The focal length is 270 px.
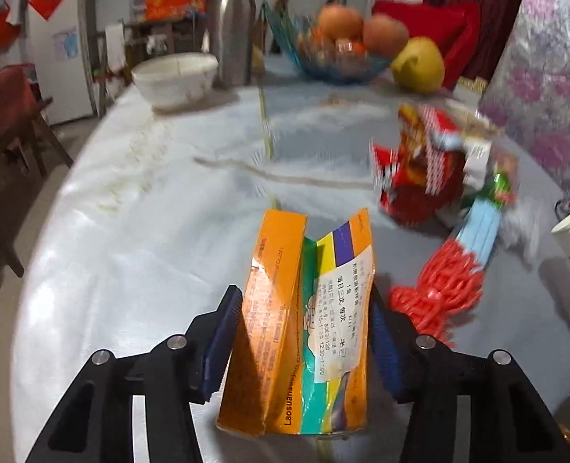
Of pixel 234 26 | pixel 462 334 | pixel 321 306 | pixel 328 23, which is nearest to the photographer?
pixel 321 306

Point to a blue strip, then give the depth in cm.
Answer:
(479, 226), 17.2 cm

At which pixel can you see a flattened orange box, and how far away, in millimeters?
[297,327], 112 millimeters

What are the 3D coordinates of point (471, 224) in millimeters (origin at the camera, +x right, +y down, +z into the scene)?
(143, -4, 173)

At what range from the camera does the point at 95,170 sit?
0.221 metres

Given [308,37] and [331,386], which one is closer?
[331,386]

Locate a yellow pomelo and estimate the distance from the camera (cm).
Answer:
(418, 64), 43.0 cm

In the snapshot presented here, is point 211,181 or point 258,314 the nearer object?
point 258,314

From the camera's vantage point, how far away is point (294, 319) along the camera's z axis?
111 mm

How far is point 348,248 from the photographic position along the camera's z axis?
0.126 meters

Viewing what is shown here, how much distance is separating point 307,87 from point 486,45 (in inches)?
26.45

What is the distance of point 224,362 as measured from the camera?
3.28 inches

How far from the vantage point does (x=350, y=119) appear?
32.7 centimetres

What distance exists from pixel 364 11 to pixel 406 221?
8.220 feet

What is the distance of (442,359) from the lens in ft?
0.204

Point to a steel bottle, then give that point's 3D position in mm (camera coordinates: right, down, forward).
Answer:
(236, 24), at (-77, -299, 306)

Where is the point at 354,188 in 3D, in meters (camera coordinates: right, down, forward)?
(0.061, -0.038, 0.233)

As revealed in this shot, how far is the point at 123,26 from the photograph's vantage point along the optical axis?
1.161 metres

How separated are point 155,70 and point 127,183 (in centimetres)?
21.3

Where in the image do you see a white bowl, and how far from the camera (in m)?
(174, 79), 0.261 m

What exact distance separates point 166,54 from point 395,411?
2.053 m

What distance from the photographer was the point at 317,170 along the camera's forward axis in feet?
0.800
